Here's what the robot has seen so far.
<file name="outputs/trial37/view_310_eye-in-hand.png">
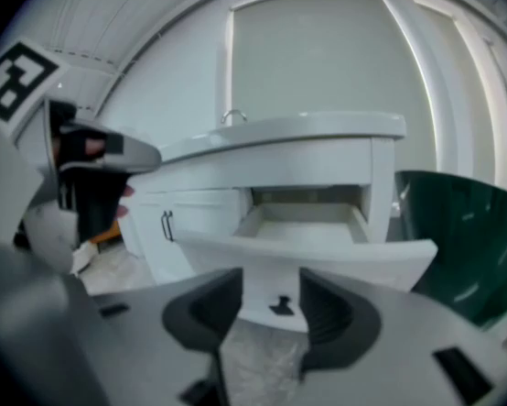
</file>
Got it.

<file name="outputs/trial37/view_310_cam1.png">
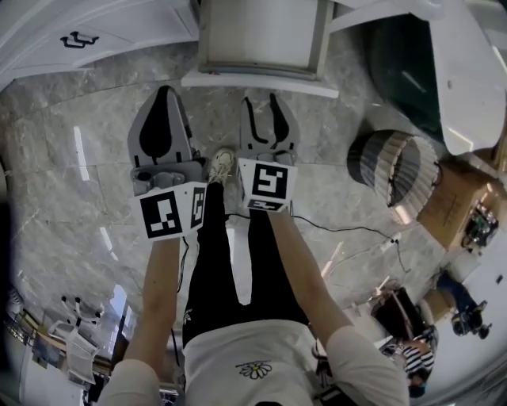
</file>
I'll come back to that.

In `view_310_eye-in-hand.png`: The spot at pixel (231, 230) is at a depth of 36.6cm.
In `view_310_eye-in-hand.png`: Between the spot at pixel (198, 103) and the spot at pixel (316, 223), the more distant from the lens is the spot at pixel (198, 103).
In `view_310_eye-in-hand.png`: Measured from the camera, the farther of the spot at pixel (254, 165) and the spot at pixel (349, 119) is the spot at pixel (254, 165).
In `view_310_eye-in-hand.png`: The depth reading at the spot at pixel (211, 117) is 84.3cm.
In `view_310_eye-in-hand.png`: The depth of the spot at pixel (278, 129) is 25.2cm.
